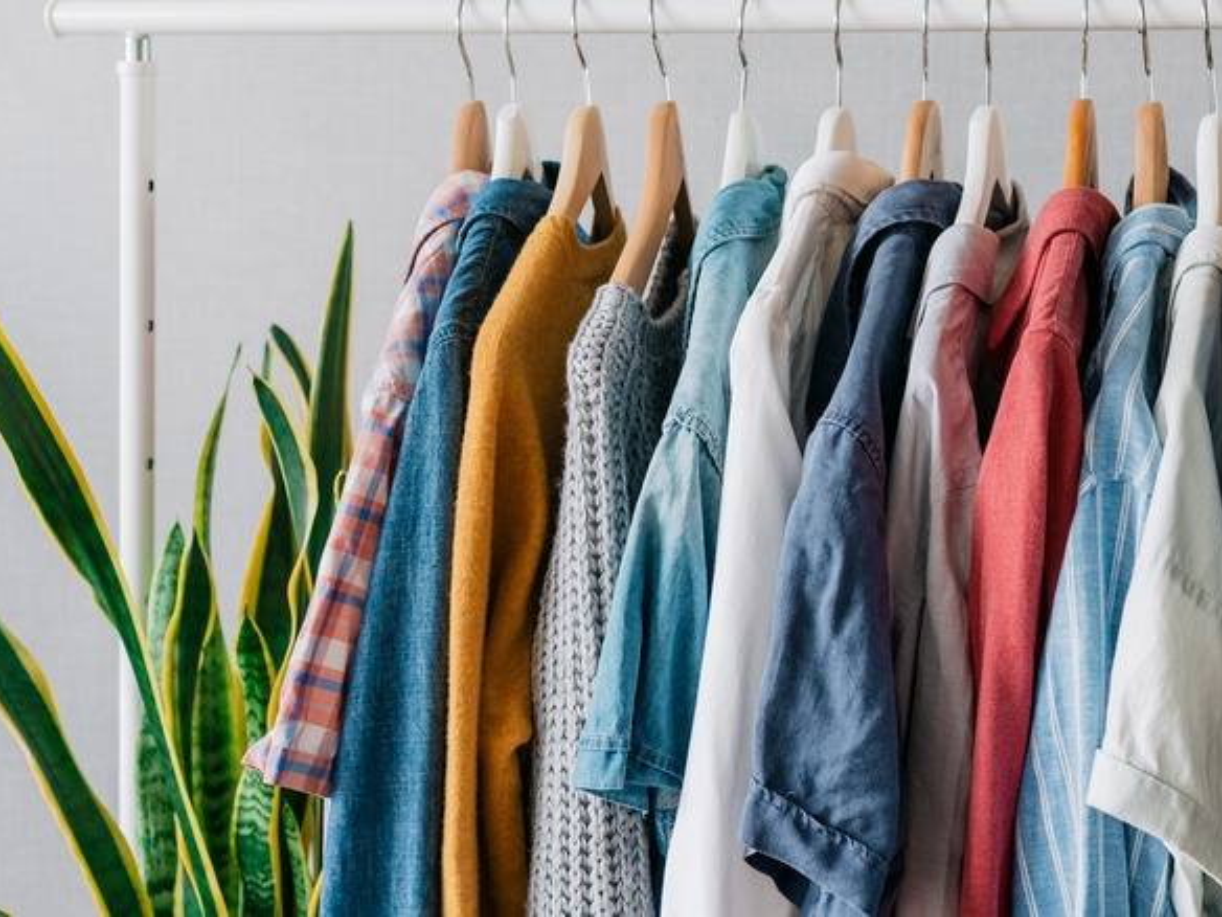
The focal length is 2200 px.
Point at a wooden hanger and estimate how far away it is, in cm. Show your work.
Position in the image: (658, 202)
Opposite edges: (643, 294), (674, 105)
Apparent span = √((674 - 643)² + (294 - 105)²) = 192 px
Physical span ≈ 12.4 cm
Distance from the camera = focal length × physical span / apparent span = 2200 × 12.4 / 192 = 142.1 cm
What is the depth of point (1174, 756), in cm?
117.7
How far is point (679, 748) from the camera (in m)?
1.29
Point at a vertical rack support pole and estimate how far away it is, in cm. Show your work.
Position in the image: (137, 367)
Opposite edges: (130, 825), (137, 40)
Apparent span = √((137 - 130)² + (825 - 40)²) = 785 px
Physical span ≈ 55.1 cm
Distance from the camera = focal length × physical span / apparent span = 2200 × 55.1 / 785 = 154.4 cm
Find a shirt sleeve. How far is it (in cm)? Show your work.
Position in the image: (653, 633)
Opposite edges: (624, 804), (691, 432)
Apparent span = √((691 - 624)² + (804 - 432)²) = 378 px
Physical span ≈ 22.2 cm
Distance from the camera = focal length × physical span / apparent span = 2200 × 22.2 / 378 = 129.2 cm
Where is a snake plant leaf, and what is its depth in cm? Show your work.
Position in the image: (331, 398)
Opposite edges: (314, 562), (348, 222)
Apparent span = √((348 - 314)² + (562 - 222)²) = 342 px
Physical span ≈ 26.3 cm
Distance from the camera = focal length × physical span / apparent span = 2200 × 26.3 / 342 = 169.2 cm
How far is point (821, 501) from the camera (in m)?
1.24
